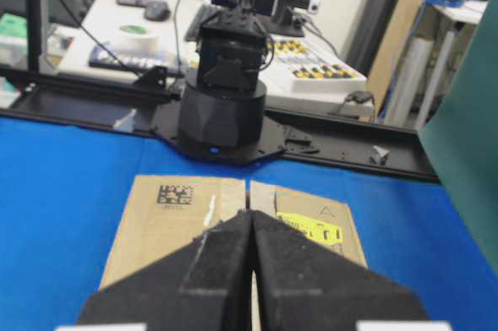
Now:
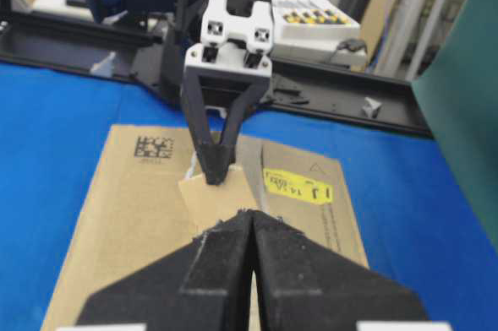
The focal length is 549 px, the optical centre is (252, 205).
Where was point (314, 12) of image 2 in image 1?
[322, 67]
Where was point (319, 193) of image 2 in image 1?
[329, 235]
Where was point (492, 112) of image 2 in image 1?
[494, 157]
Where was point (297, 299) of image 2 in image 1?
on the gripper
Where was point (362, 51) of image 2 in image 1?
[369, 102]
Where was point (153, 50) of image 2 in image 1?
[171, 106]
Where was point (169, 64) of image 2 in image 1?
[186, 118]
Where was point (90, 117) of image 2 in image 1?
[113, 170]
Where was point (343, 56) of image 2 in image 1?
[351, 107]
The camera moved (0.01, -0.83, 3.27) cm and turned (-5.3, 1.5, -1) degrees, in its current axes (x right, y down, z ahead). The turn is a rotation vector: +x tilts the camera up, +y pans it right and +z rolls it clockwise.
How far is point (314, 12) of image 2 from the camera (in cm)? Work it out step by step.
Same point in image 1: (322, 67)
Lens distortion: small
Without the rotation = (322, 67) rotated by (5.3, -1.5, 1) degrees = (312, 13)
Disparity in x = 312 - 314 = -2 px, too small to triangulate
Depth by eye ~ 125.2 cm
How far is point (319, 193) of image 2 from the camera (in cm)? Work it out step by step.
Same point in image 1: (329, 235)
Lens distortion: small
Without the rotation = (329, 235) rotated by (5.3, -1.5, 1) degrees = (314, 185)
Disparity in y = 185 - 193 = -8 px, too small to triangulate
Depth by eye ~ 46.0 cm
